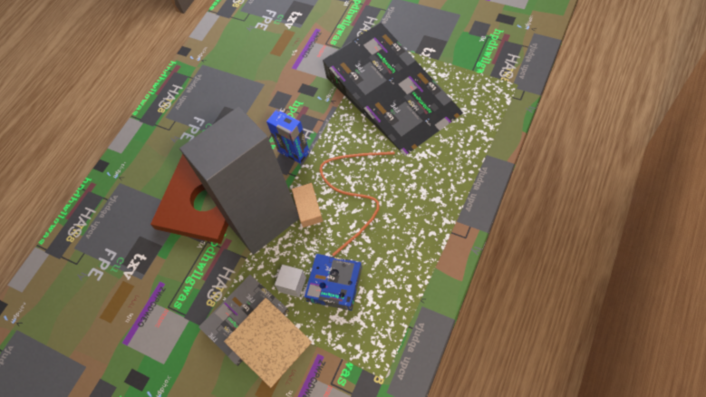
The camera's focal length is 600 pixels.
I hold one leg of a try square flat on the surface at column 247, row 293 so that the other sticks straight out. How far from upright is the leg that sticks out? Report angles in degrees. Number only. 0
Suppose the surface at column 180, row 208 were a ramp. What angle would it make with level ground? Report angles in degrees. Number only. 0
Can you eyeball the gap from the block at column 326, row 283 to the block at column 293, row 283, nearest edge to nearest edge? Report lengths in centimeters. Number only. 1.0
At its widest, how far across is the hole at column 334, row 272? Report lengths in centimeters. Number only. 1.3
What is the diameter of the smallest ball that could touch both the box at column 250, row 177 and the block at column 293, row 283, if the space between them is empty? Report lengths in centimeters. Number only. 5.6
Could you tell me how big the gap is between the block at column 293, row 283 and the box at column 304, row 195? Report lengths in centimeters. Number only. 7.4
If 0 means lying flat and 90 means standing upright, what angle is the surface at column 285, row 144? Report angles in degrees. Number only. 90
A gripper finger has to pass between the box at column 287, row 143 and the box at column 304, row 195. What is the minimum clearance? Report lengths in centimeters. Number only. 5.2
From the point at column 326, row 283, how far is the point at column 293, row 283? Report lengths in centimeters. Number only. 4.7
